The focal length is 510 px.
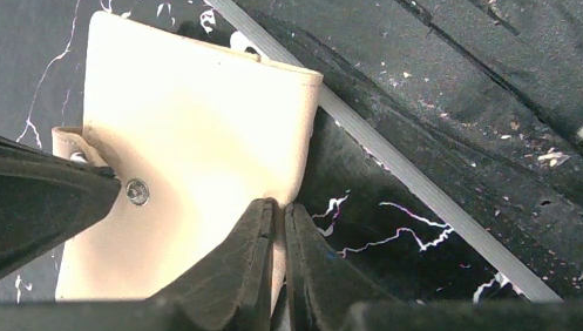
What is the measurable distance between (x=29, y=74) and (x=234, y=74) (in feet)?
0.360

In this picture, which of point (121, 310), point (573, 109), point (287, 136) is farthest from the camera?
point (287, 136)

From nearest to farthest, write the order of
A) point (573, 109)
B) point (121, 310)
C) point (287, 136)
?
point (121, 310)
point (573, 109)
point (287, 136)

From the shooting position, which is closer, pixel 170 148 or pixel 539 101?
pixel 539 101

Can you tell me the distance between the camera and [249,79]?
13.7 centimetres

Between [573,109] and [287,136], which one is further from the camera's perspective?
[287,136]

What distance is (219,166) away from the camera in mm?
148

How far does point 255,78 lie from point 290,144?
0.020 m

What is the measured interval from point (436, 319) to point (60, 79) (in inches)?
7.57

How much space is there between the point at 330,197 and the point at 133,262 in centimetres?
7.0

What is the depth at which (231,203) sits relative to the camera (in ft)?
0.494

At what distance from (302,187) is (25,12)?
0.135m

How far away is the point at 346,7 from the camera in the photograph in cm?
15.0

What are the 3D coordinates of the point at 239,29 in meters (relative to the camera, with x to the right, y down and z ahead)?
(-0.015, -0.041, 0.152)

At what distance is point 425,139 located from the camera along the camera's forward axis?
0.140 meters

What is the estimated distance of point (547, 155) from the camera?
13.0cm

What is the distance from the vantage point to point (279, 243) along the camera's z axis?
0.482ft

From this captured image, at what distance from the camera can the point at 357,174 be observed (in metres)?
0.141

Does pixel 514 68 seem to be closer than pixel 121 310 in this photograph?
No

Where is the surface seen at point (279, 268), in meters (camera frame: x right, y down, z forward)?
(-0.003, 0.030, 0.151)

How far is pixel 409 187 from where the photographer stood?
136mm

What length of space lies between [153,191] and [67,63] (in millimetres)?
70

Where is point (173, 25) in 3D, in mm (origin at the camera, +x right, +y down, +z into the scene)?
(-38, -45, 163)
